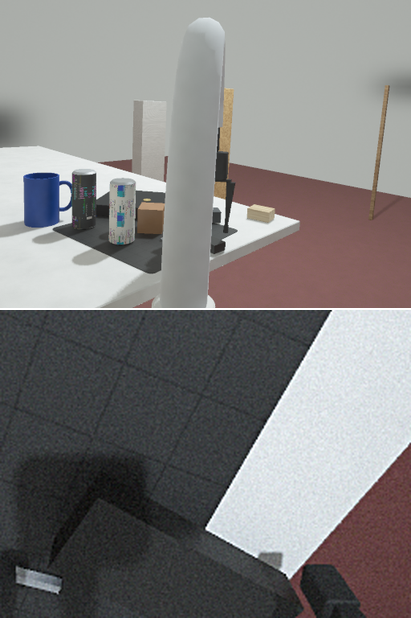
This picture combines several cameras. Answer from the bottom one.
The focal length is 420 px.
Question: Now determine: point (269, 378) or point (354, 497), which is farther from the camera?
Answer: point (354, 497)

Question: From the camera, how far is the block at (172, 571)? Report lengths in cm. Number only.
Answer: 14.7

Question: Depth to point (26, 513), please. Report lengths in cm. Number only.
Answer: 14.7

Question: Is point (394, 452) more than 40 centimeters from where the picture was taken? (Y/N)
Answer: N.

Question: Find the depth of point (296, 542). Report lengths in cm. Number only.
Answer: 17.7

